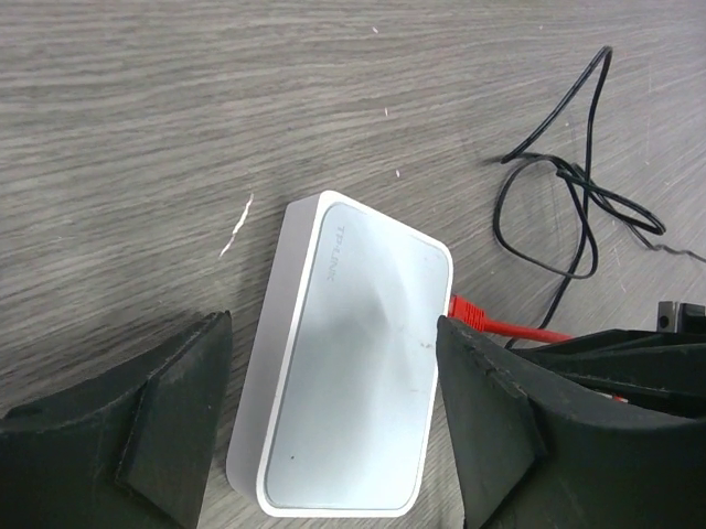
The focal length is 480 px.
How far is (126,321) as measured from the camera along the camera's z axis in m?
0.135

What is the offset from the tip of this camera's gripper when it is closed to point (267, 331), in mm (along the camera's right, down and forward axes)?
(-22, 3, 7)

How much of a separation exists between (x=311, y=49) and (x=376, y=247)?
0.273ft

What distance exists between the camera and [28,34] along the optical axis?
0.404 ft

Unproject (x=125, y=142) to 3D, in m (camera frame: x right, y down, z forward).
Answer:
(-0.067, -0.036, 0.138)

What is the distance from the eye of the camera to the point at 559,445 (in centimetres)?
6.6

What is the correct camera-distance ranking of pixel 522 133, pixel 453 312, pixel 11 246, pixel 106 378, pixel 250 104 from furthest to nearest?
pixel 522 133, pixel 453 312, pixel 250 104, pixel 11 246, pixel 106 378

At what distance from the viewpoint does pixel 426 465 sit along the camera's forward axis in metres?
0.214

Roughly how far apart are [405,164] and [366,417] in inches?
4.44

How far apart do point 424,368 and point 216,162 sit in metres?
0.106

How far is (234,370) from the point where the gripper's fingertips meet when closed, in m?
0.038

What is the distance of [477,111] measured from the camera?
0.255m

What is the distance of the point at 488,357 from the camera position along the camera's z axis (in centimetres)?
10.4

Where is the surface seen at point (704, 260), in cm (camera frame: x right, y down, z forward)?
(36.8, -0.4, 50.3)

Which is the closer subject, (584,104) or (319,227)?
(319,227)

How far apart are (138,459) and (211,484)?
8.0 cm

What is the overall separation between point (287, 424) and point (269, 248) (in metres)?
0.060

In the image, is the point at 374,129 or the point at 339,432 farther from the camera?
the point at 374,129

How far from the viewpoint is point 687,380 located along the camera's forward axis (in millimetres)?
166

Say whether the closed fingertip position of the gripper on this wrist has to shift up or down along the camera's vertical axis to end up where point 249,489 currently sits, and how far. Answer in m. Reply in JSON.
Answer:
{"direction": "down", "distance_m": 0.048}

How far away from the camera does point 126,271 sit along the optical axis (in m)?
0.136

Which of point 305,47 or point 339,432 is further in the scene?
point 305,47

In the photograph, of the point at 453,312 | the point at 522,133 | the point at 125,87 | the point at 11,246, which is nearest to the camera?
the point at 11,246

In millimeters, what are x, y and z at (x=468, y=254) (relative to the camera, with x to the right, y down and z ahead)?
(58, -5, 243)

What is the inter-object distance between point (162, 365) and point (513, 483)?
7.1 cm

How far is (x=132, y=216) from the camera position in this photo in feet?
0.454

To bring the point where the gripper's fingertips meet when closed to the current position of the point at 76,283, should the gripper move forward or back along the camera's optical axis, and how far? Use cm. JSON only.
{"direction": "back", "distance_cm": 2.2}
